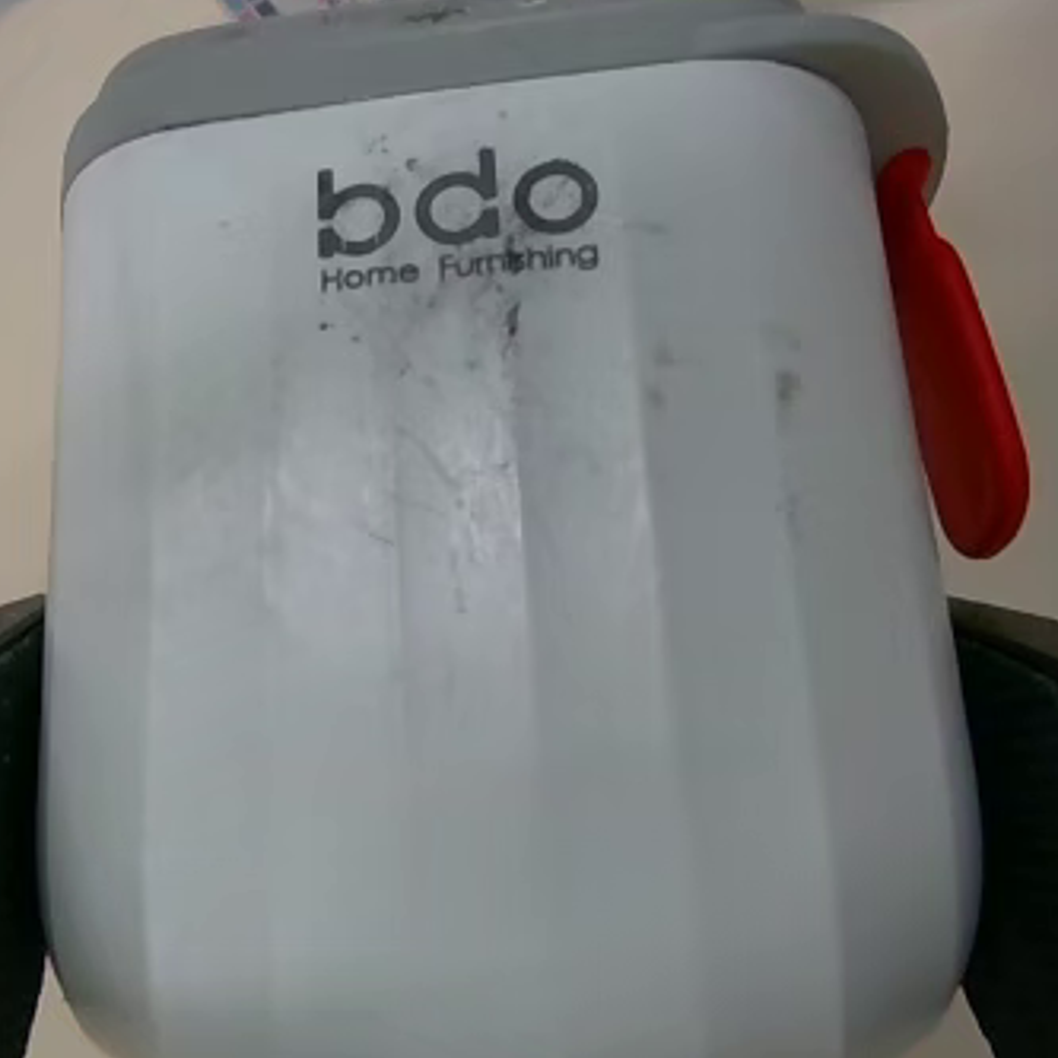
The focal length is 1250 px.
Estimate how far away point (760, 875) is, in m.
0.069
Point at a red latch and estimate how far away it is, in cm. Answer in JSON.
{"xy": [973, 443], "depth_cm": 9.3}
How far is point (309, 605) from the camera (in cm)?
7.7
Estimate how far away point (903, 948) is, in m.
0.070
